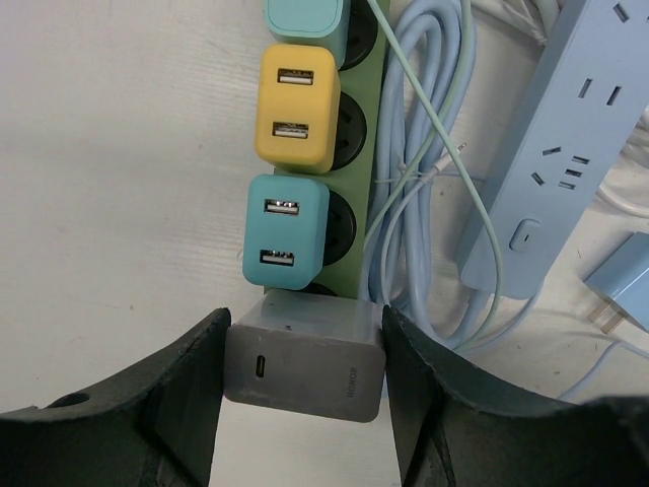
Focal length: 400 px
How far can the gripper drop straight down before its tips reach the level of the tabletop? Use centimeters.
The drop is 9.2 cm.
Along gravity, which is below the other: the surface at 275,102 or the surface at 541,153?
The surface at 541,153 is lower.
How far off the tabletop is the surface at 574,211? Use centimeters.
Its height is 4.0 cm.
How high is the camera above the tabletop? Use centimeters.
The camera is at 23.0 cm.
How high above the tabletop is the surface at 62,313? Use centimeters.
It's 0.0 cm up.
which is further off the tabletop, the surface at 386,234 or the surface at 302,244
It's the surface at 302,244.
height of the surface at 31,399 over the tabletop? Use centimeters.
Its height is 0.0 cm.
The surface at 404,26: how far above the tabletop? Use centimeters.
It's 1.8 cm up.
